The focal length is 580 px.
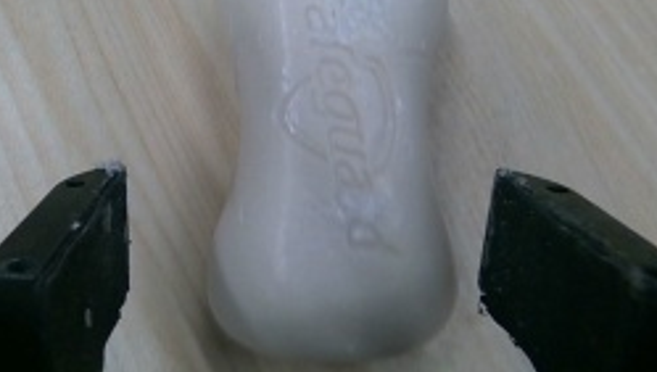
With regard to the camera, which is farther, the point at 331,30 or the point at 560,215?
the point at 331,30

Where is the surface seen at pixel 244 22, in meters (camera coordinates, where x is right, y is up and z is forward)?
(-0.018, 0.034, 0.118)

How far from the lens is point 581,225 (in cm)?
8.2

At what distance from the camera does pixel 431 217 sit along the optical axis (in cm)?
11.7

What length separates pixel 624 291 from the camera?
73 millimetres

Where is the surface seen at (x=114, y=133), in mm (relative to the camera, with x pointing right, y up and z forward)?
(-52, 13, 135)

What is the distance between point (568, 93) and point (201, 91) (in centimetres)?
9.4

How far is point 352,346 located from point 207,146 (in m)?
0.06

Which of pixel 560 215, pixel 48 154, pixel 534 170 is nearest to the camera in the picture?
pixel 560 215

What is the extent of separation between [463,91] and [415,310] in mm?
62

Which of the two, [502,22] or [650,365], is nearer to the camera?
[650,365]

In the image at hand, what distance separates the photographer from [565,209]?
8.7 cm

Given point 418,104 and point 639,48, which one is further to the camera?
point 639,48

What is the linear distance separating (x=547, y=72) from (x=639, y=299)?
0.10 meters

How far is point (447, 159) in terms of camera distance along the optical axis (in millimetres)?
148

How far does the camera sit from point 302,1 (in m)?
0.12

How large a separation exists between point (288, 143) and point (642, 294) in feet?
0.21

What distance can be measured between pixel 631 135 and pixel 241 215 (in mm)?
105

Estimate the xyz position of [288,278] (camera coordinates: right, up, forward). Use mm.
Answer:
(-8, -17, 110)

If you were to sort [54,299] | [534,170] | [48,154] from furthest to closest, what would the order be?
[534,170] → [48,154] → [54,299]

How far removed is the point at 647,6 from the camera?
16.2 cm

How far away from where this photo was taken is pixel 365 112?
0.12m

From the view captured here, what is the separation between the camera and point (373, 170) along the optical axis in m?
0.11
